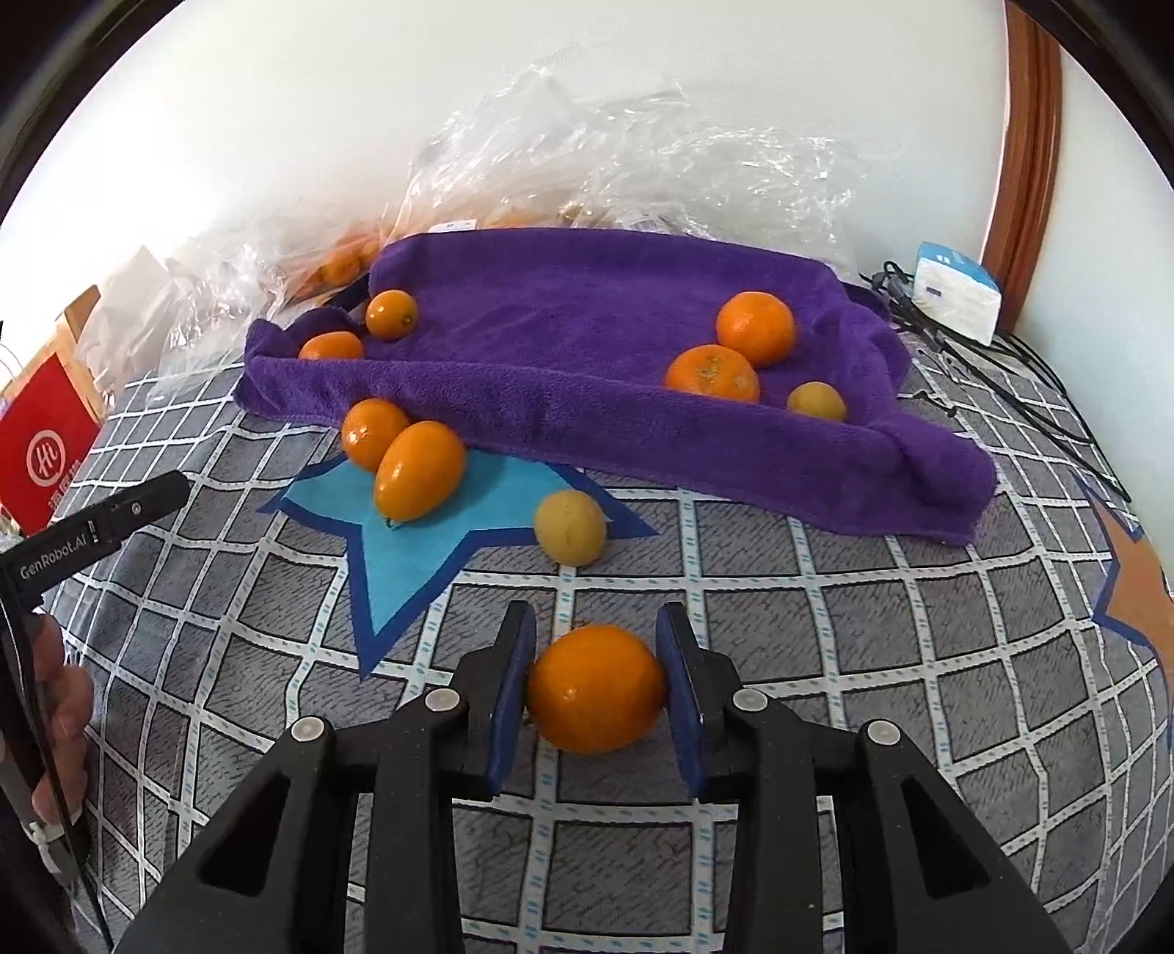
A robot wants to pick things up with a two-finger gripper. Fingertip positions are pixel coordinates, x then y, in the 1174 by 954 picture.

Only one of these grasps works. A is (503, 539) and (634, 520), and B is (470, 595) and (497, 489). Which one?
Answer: A

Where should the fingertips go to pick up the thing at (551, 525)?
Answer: [[506, 543], [635, 532]]

